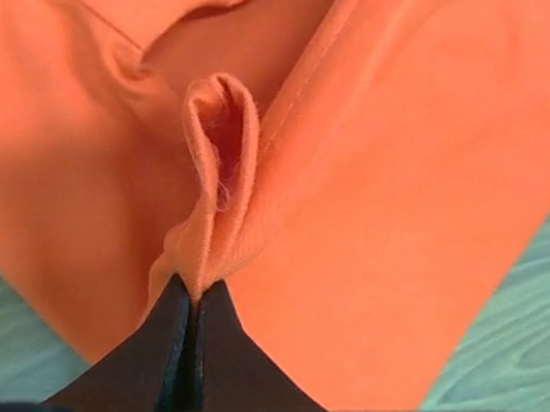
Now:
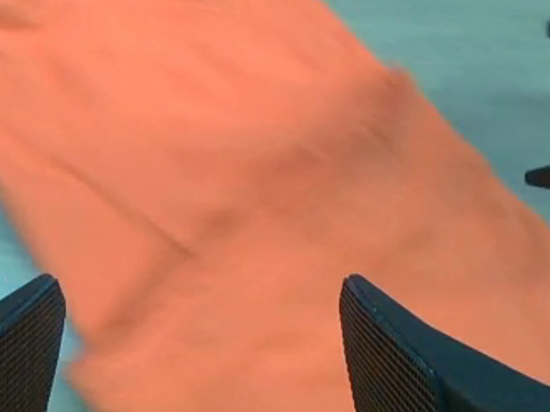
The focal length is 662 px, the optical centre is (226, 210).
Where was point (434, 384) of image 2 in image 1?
on the gripper
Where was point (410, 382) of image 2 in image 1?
on the gripper
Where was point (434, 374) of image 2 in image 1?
on the gripper
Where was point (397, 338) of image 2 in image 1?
on the gripper
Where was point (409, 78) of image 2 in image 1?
out of view
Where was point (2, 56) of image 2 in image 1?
out of view
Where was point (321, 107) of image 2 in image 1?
out of view
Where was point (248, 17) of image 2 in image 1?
out of view
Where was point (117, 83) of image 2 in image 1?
out of view
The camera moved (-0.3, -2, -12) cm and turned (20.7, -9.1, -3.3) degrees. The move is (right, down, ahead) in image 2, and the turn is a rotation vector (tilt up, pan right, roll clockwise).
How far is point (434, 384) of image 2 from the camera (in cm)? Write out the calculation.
In image 1: it moves with the camera, so can't triangulate
Estimated depth ≈ 8.5 cm
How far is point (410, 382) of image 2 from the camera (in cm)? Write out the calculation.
In image 1: it moves with the camera, so can't triangulate
Estimated depth ≈ 9.2 cm
